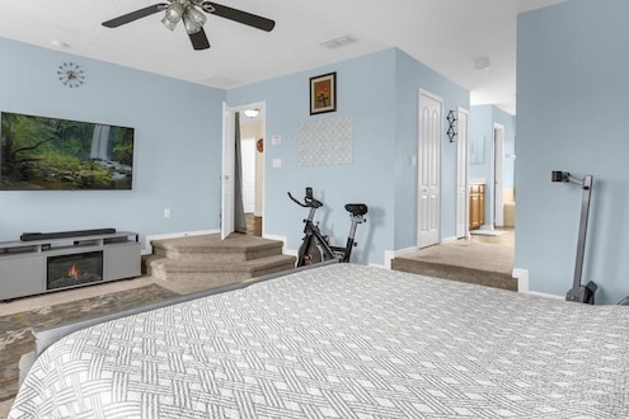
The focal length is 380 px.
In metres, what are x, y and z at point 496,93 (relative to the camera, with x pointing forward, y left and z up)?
(6.28, -2.88, 1.87)

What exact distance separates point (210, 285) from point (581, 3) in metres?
4.34

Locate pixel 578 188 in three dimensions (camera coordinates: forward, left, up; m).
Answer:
(3.29, -2.13, 0.18)

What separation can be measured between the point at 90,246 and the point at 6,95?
180 cm

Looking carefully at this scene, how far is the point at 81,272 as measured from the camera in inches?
158

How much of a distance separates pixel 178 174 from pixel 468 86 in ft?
14.7

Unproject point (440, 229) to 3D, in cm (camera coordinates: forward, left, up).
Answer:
(535, -168, -25)

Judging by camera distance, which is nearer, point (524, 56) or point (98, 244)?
point (524, 56)

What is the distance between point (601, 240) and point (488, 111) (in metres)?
4.81

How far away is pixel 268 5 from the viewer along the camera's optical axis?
3.13m

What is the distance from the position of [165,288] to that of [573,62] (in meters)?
4.34

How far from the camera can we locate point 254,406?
0.79 metres

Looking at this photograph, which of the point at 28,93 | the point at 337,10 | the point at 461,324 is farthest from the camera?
the point at 28,93

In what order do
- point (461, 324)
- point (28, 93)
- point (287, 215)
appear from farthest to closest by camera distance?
point (287, 215)
point (28, 93)
point (461, 324)

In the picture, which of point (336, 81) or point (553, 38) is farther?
point (336, 81)

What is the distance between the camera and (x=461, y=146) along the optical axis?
6051 millimetres

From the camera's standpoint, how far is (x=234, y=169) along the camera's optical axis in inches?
227

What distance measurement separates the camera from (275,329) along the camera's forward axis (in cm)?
125

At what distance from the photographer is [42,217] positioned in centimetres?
406

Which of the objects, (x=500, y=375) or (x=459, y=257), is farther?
(x=459, y=257)

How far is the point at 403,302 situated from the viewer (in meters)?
1.59

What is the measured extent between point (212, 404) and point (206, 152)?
5.18m

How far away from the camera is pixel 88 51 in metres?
4.08
